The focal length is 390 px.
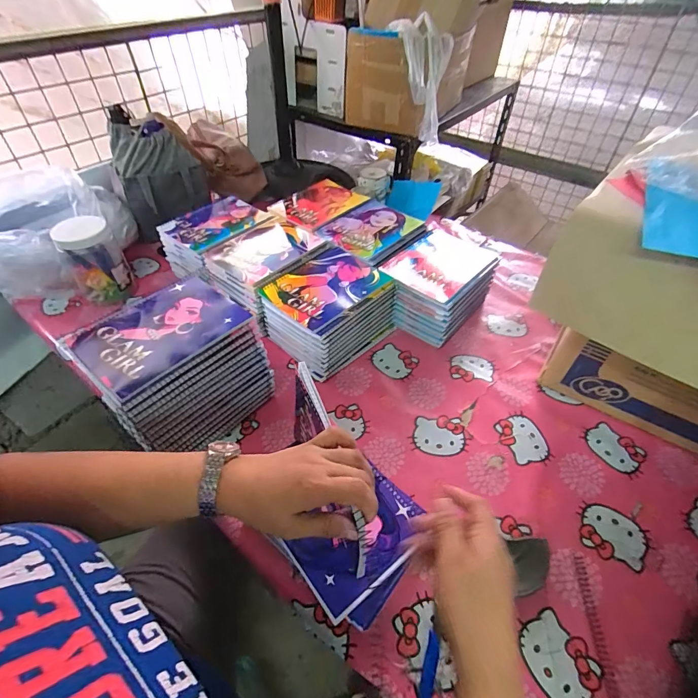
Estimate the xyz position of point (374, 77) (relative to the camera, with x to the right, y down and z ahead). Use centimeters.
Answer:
(6.6, -70.0, 100.7)

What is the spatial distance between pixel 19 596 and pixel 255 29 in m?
1.406

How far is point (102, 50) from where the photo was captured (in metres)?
0.884

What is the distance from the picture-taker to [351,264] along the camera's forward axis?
2.419 feet

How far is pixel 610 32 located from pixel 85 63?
1580mm

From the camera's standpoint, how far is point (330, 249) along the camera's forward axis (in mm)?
776

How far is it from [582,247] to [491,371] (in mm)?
276

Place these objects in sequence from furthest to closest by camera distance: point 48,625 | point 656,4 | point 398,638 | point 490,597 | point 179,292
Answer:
point 656,4 → point 179,292 → point 398,638 → point 490,597 → point 48,625

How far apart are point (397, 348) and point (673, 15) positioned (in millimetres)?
1422

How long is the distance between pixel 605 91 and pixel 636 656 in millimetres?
1711

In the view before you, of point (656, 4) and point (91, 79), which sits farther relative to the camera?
point (656, 4)

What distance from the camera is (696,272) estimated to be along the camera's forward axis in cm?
44.1

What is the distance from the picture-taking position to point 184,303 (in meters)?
0.570

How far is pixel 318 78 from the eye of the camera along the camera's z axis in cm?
113.7

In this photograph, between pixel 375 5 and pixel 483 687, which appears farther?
pixel 375 5

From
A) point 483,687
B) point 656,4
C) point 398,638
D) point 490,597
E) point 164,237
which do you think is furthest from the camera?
point 656,4

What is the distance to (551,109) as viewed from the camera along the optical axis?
153.5 centimetres

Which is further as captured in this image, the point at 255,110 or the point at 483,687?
the point at 255,110

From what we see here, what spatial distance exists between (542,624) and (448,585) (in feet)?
0.850

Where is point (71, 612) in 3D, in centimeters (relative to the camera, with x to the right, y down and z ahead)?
(-16.3, 15.4, 22.9)

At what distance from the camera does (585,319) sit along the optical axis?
52.5cm

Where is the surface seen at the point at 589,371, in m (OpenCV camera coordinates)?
(0.379, 0.036, 0.616)

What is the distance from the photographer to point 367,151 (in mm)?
1594
